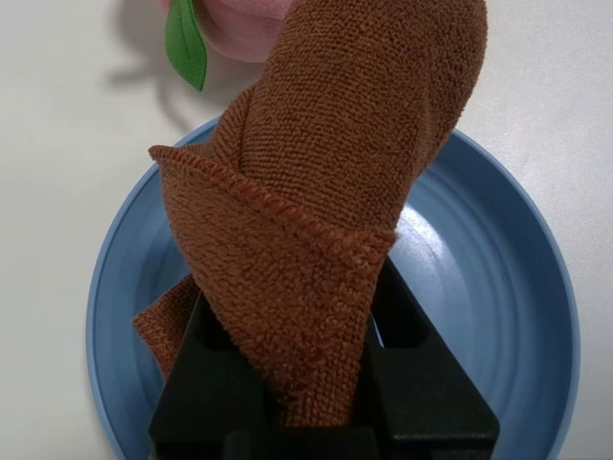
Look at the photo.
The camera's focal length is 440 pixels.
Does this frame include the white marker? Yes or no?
no
